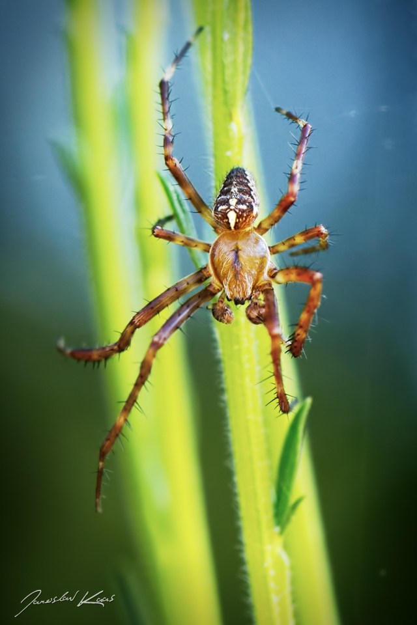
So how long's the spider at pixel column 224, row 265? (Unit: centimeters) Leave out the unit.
2.5
